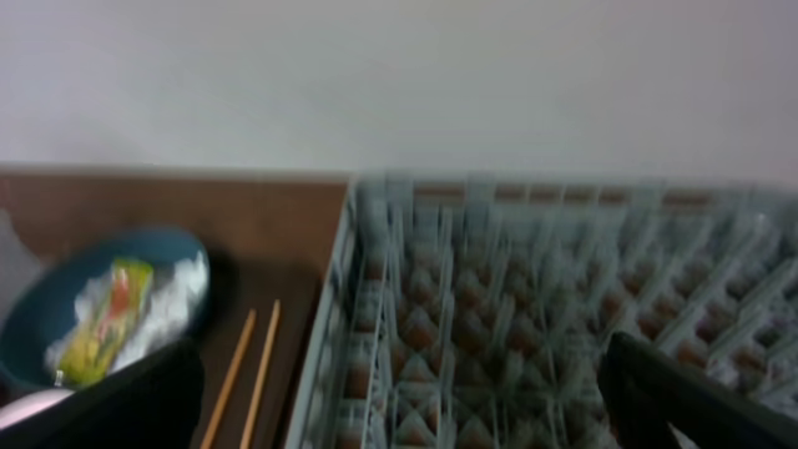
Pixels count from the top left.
<question>How far does the arm still need to advance before the fingertips are even with the dishwasher rack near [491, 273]?</question>
<answer>33.4 cm</answer>
<question>I need to line up with the dishwasher rack. How far sideways?</question>
<answer>Right: 11.0 cm</answer>
